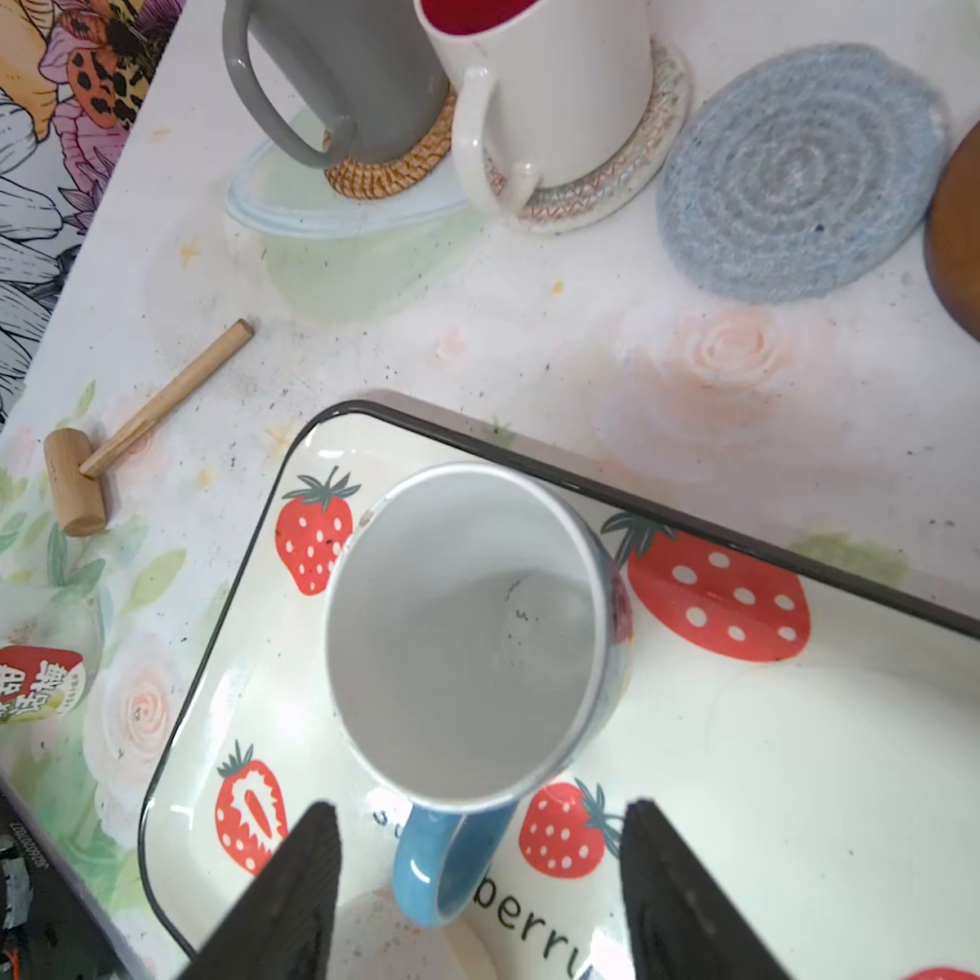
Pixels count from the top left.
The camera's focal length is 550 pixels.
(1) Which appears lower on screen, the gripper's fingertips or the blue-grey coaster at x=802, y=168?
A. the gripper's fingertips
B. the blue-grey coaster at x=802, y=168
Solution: A
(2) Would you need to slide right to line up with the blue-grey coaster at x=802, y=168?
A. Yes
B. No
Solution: A
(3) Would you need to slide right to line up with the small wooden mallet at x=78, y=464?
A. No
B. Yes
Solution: A
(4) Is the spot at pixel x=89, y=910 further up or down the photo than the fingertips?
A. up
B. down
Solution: B
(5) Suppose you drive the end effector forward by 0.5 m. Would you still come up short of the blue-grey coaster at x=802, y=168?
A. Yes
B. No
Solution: B
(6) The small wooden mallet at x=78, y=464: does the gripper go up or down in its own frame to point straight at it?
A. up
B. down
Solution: B
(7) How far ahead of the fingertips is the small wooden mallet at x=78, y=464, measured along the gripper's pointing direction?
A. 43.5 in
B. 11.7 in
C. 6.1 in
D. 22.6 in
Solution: B
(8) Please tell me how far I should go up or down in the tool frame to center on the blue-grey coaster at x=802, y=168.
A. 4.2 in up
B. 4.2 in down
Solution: A
